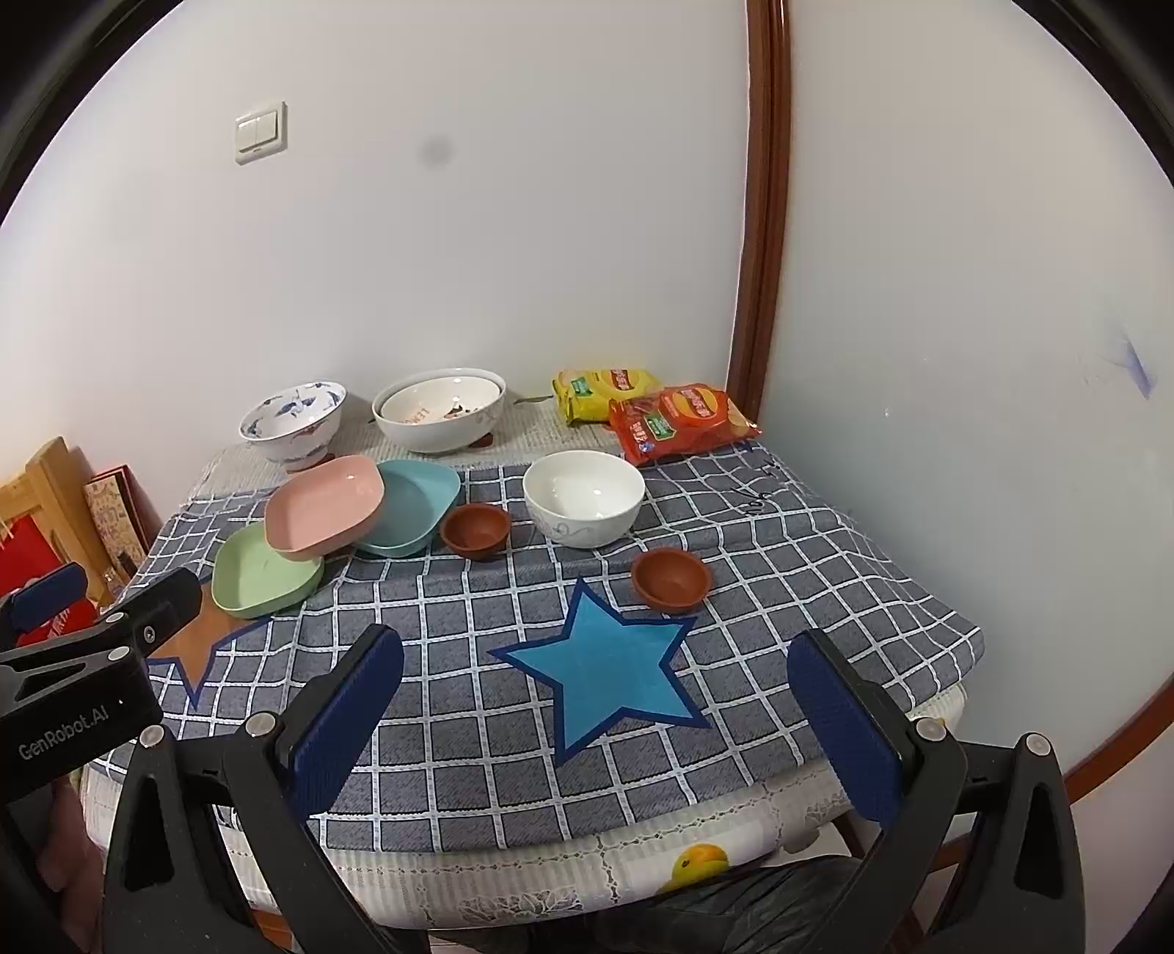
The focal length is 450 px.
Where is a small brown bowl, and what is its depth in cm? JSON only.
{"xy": [475, 530], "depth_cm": 46.2}
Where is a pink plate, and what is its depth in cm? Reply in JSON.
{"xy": [323, 501], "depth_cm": 44.8}
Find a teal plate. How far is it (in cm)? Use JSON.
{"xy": [415, 500], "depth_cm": 51.2}
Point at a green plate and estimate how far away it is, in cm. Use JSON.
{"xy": [265, 571], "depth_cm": 40.5}
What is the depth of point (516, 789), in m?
0.262
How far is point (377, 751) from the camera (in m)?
0.270
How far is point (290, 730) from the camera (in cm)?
6.2
